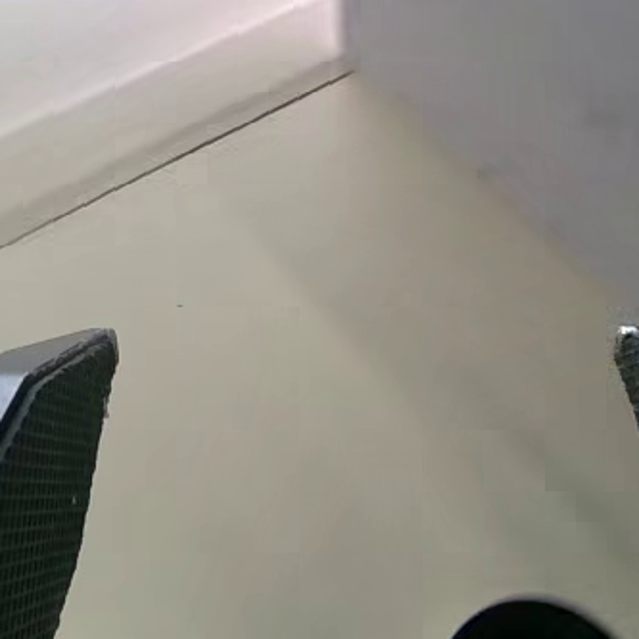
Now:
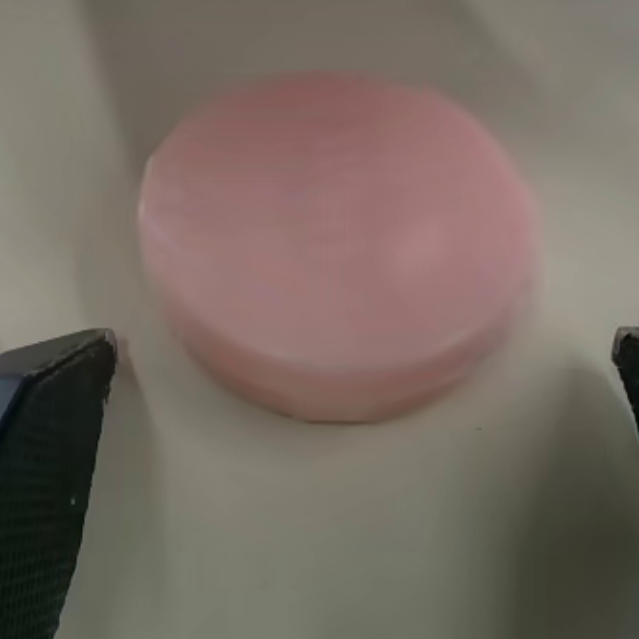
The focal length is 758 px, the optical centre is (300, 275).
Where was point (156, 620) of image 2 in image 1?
out of view
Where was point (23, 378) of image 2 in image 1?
on the gripper
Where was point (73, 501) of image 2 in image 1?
on the gripper
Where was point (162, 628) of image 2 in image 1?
out of view
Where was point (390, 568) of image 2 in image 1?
out of view
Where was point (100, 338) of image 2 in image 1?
on the gripper
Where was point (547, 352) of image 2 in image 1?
out of view
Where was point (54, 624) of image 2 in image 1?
on the gripper
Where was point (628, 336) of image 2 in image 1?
on the gripper
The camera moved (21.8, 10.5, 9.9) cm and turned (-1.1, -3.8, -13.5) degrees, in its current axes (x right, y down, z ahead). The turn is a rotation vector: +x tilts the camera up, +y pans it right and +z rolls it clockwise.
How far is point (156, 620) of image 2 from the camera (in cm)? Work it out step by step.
In image 1: out of view, so can't triangulate
Estimated depth ~ 8.6 cm
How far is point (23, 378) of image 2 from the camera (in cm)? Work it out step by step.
In image 1: it moves with the camera, so can't triangulate
Estimated depth ~ 7.2 cm
